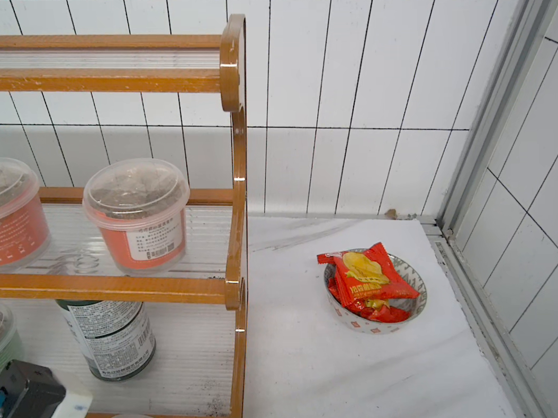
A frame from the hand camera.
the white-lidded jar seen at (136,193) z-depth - 26.6 cm
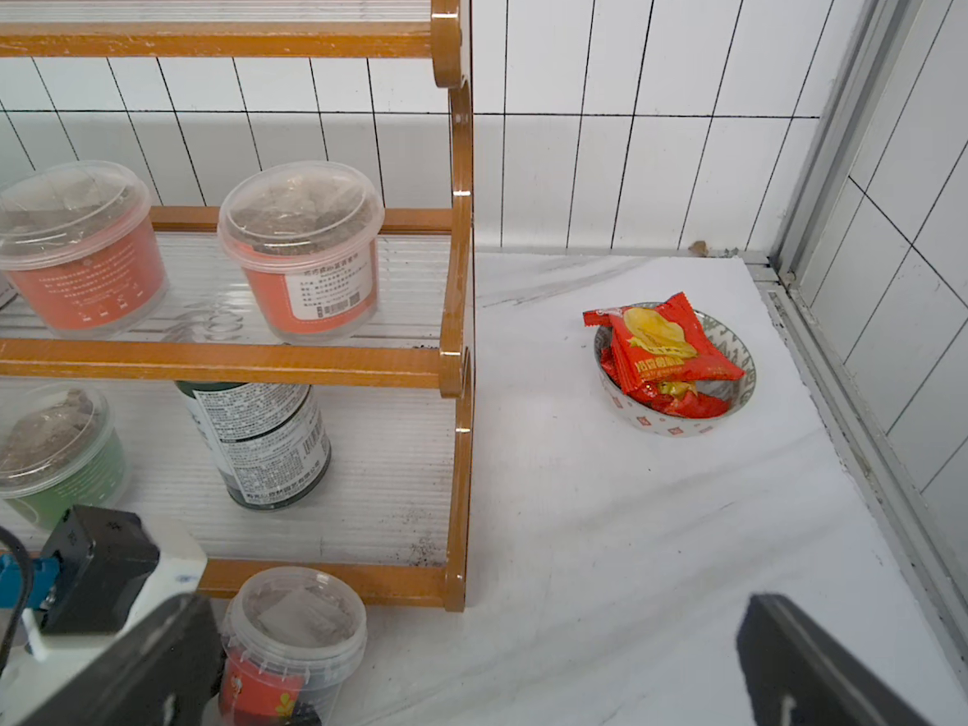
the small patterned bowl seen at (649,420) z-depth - 39.4 cm
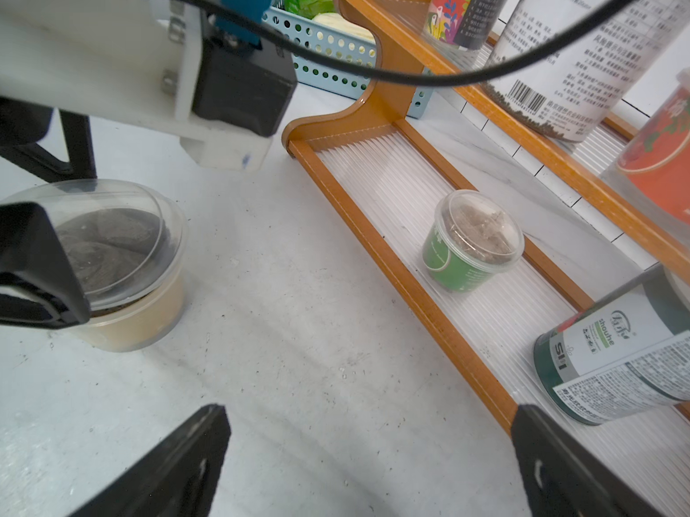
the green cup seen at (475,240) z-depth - 24.1 cm
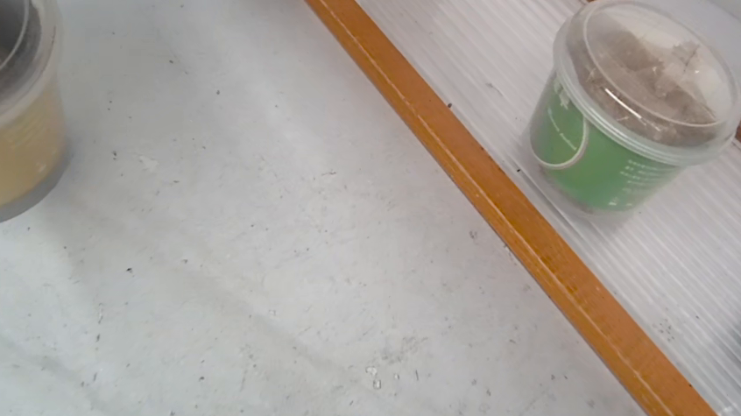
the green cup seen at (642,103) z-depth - 22.7 cm
